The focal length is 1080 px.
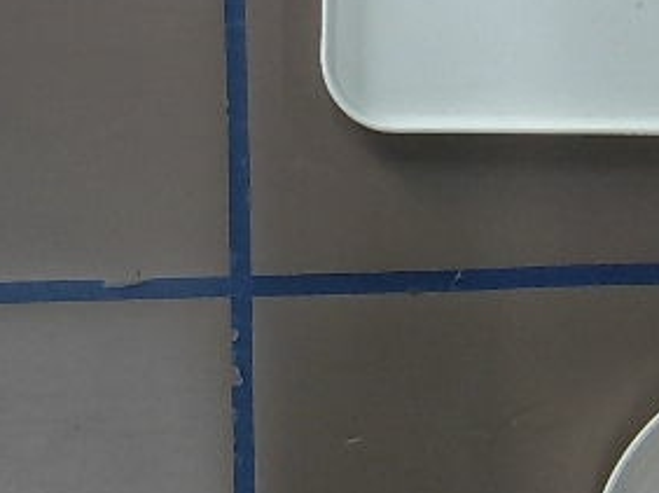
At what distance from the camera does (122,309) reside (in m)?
0.498

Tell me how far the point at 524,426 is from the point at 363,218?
0.404 feet

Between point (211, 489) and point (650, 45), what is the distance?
0.288 meters

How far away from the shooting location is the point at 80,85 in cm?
49.9

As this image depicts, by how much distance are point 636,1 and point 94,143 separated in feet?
0.843

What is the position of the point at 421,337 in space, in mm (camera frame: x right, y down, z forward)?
(43, 43, 512)

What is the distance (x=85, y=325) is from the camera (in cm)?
49.6

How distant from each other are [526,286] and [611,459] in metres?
0.090

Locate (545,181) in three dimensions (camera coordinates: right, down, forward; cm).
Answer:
(9.9, -3.0, 52.0)

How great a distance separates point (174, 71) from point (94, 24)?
43mm

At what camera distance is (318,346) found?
1.664 feet

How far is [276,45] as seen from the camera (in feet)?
1.668

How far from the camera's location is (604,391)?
520 mm

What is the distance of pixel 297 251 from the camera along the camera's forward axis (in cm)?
50.7

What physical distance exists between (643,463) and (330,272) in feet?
0.543

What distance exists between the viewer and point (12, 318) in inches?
19.41

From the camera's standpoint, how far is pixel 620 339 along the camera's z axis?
1.712ft

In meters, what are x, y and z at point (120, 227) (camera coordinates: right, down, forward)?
(-0.097, -0.009, 0.499)
